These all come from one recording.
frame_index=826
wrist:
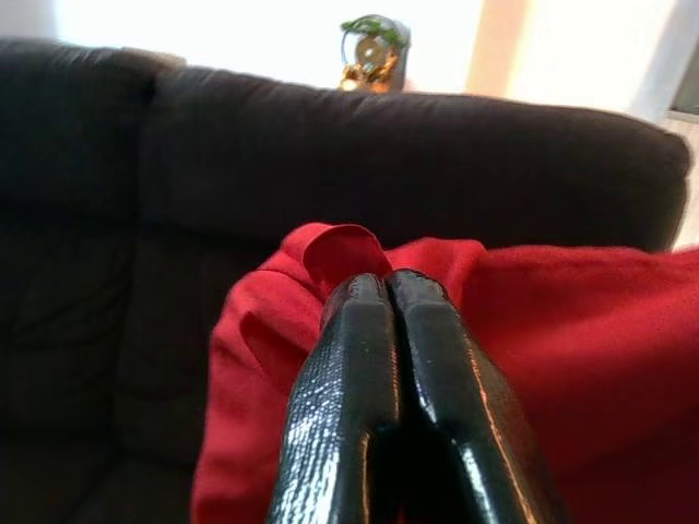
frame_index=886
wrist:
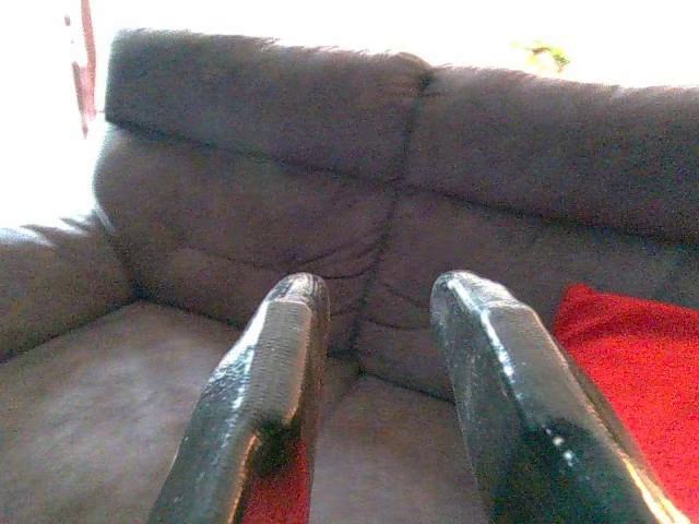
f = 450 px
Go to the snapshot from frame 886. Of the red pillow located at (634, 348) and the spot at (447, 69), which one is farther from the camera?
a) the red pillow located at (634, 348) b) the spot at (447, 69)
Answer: b
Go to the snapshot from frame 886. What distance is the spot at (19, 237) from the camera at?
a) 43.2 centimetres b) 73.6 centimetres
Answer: b
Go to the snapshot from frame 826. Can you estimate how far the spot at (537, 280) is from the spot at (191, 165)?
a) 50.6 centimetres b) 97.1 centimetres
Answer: a
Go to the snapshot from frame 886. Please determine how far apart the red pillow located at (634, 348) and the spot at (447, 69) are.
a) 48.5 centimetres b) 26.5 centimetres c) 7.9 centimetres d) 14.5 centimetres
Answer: a
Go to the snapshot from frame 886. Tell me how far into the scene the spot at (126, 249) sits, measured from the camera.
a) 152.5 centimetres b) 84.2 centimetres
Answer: b
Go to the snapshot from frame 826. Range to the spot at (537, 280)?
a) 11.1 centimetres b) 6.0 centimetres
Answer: a
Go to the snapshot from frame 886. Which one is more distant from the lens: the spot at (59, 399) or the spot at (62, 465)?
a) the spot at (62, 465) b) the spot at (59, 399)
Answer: b
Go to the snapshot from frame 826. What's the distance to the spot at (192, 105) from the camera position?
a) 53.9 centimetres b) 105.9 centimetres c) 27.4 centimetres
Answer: a
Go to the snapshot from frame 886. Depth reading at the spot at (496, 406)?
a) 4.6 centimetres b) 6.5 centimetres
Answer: b
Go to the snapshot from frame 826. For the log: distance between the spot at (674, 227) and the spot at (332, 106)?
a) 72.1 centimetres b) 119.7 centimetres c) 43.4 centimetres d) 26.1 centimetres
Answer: c
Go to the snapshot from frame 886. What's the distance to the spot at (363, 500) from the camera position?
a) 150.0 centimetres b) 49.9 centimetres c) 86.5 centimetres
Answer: b
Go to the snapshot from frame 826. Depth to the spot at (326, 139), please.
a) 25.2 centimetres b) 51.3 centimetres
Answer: b
